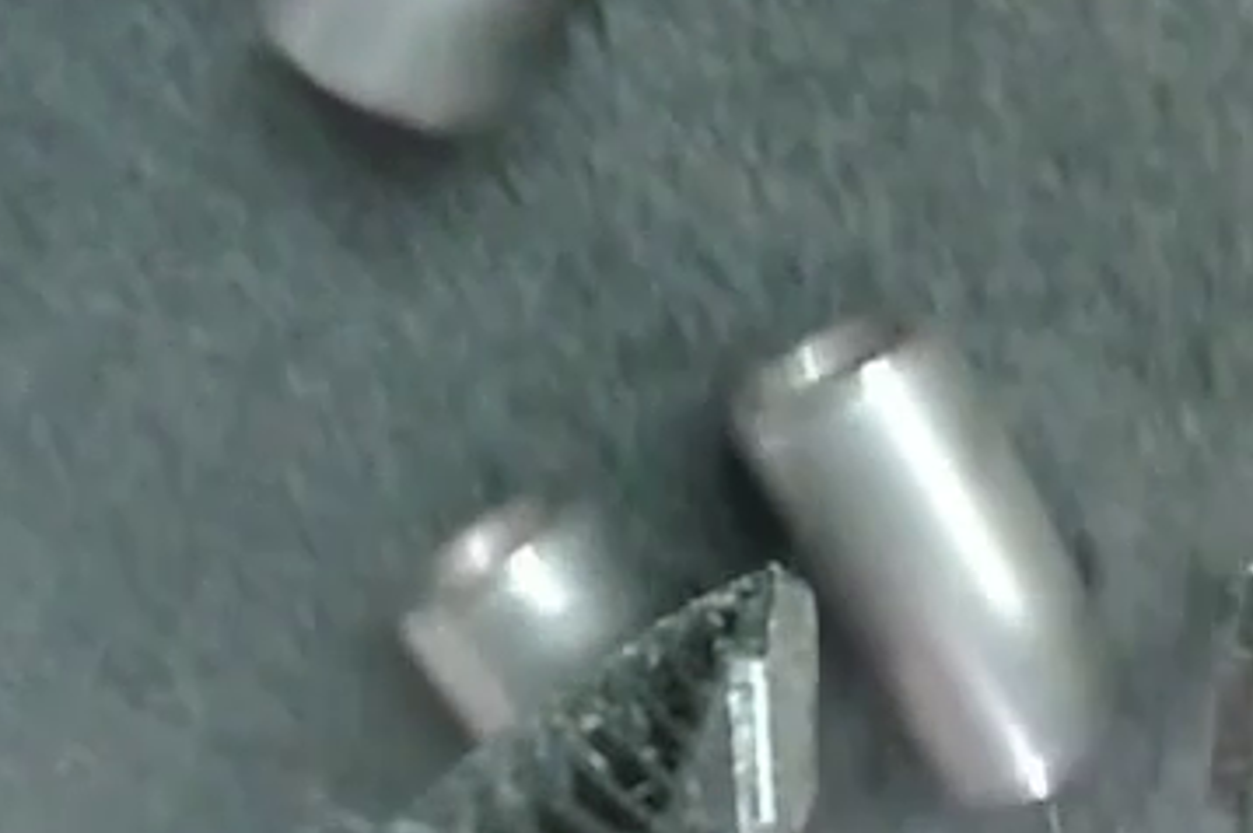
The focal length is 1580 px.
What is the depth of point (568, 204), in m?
0.129
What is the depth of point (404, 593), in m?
0.142
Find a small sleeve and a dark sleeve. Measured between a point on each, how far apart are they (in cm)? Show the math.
Small sleeve: pixel (519, 607), depth ≈ 12.9 cm
Dark sleeve: pixel (929, 561), depth ≈ 12.3 cm
Difference in the image plane ≈ 3.3 cm
Depth difference = 12.9 − 12.3 = 0.6 cm
Distance = √(difference in the image plane² + depth difference²) = √(3.3² + 0.6²) = 3.4 cm
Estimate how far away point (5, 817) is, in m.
0.151
